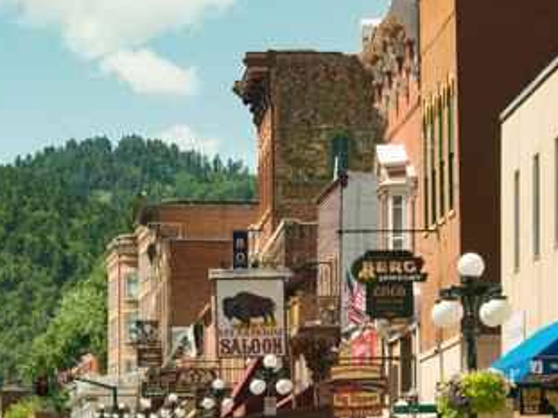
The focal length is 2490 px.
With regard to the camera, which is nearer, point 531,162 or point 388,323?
point 531,162

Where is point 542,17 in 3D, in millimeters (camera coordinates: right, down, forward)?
(5817, -4238, 55360)

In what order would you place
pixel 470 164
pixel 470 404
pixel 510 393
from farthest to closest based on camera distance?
1. pixel 470 164
2. pixel 510 393
3. pixel 470 404

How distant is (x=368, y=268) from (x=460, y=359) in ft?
15.1

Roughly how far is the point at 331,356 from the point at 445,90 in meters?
21.5

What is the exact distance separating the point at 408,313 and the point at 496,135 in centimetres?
502

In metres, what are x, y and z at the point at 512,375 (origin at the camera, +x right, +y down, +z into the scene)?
(3.87, 2.77, 41.56)

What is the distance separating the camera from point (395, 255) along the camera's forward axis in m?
52.5

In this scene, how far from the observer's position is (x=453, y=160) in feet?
184

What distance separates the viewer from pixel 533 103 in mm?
48185

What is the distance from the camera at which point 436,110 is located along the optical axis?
191 feet

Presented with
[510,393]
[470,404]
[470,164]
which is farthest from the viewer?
[470,164]

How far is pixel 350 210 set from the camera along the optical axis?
244ft

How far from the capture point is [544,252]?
47.2m

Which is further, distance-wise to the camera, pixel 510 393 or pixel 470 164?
pixel 470 164

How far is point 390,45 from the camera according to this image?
64151 mm

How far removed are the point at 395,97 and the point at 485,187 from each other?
10684mm

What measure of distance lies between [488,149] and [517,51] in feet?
7.35

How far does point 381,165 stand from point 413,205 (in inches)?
65.7

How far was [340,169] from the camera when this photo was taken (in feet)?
263

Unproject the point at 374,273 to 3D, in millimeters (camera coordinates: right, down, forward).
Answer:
(2001, 1361, 52656)

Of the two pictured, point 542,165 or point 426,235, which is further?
point 426,235

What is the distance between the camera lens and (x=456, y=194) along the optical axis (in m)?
55.5
